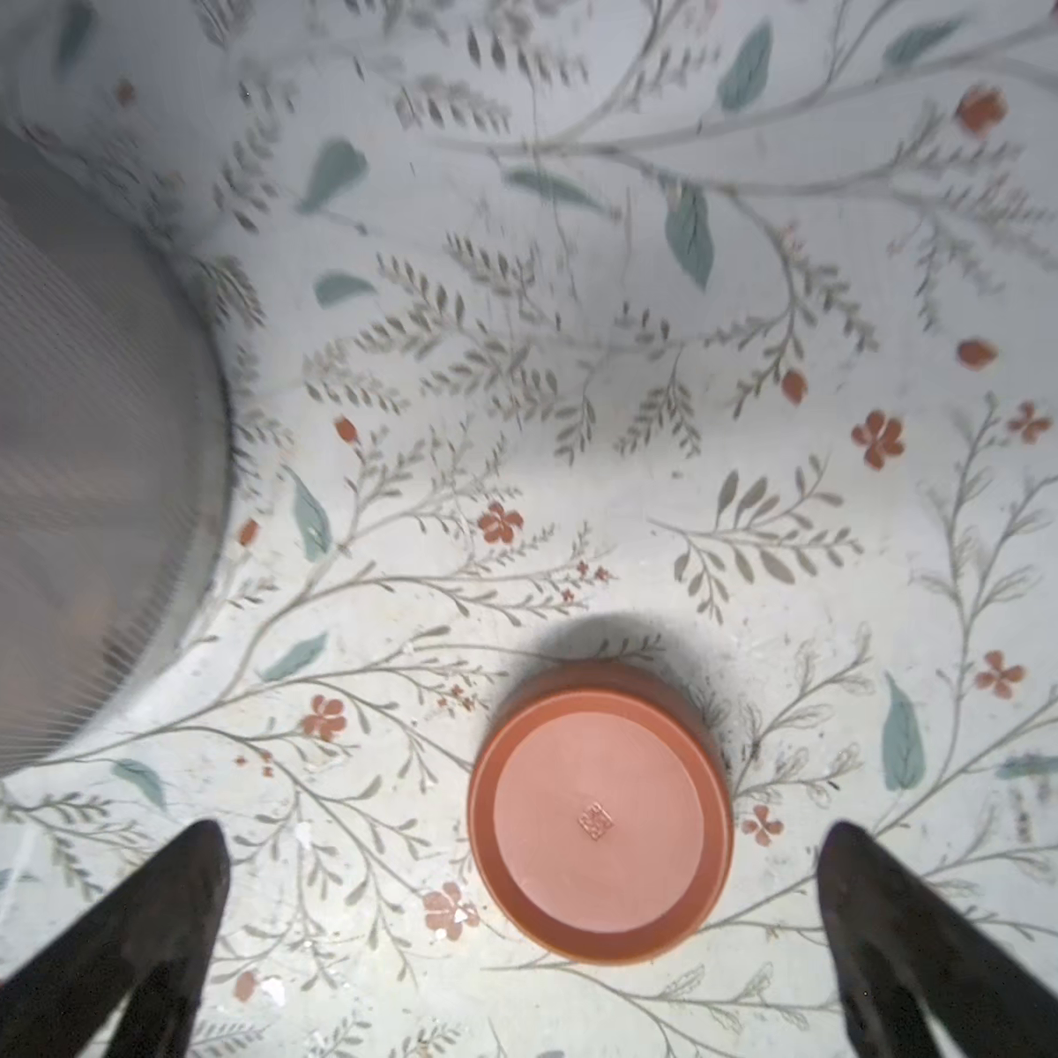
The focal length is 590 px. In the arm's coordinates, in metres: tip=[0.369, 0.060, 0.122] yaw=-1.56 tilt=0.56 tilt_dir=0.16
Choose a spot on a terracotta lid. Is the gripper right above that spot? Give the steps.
Terracotta lid: pixel (598, 806)
Going straight down, the gripper lands at: (560, 718)
Gap right in the picture ≈ 0.012 m
Gap up in the picture ≈ -0.026 m
Picture right, in the arm's axes = (cos(yaw), sin(yaw)) = (cos(-1.56), sin(-1.56)) = (0.011, -1.000)
Picture up, in the arm's axes = (-sin(yaw), cos(yaw)) = (1.000, 0.011)
Move = gap right * picture right + gap up * picture up = 0.012 * (0.011, -1.000) + (-0.026) * (1.000, 0.011) = (-0.026, -0.012) m
New position = tip + move = (0.369, 0.060) + (-0.026, -0.012) = (0.343, 0.048) m
Length of the move = sqrt((-0.026)^2 + (-0.012)^2) = 0.029 m
Lined up (within 0.02 m)? 0.029 >= 0.02, so no
